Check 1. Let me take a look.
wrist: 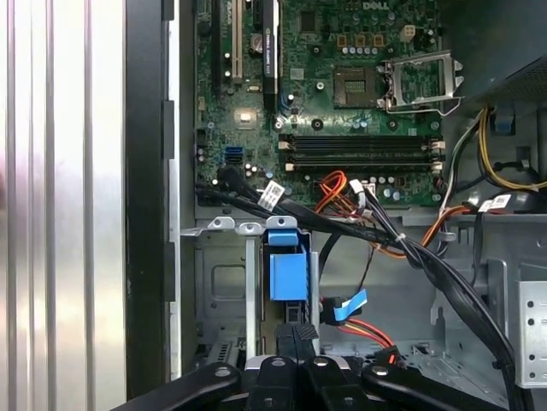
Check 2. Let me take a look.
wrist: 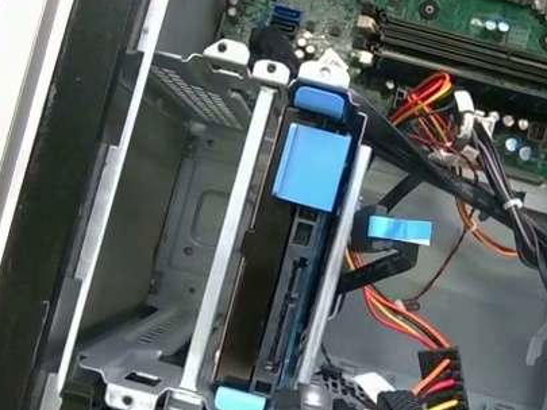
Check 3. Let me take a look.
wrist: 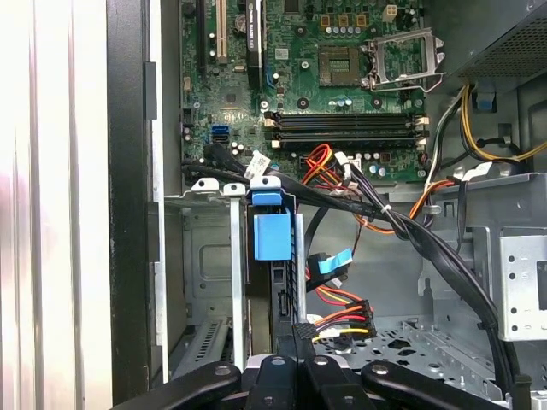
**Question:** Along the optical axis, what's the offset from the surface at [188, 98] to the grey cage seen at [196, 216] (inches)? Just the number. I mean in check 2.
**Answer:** 2.9

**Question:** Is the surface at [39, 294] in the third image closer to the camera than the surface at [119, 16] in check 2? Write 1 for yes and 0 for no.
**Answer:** 0

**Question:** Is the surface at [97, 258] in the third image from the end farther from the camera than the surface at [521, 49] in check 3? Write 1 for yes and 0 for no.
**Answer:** 1

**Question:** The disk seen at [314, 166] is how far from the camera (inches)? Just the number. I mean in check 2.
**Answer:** 7.2

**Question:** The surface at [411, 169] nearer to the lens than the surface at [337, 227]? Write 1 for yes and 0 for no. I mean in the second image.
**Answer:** 0

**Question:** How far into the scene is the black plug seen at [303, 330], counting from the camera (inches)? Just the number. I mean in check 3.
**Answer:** 6.1

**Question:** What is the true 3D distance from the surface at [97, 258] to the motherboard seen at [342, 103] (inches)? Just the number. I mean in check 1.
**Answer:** 11.6

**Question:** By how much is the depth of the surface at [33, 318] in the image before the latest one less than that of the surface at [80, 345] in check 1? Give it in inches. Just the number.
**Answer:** 7.0

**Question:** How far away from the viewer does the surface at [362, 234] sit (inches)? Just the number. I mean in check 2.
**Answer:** 6.3

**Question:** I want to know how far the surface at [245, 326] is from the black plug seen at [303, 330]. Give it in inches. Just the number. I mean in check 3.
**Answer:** 2.2

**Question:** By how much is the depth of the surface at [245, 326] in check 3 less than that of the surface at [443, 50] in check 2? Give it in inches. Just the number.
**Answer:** 4.5

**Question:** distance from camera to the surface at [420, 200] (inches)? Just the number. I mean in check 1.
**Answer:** 13.3

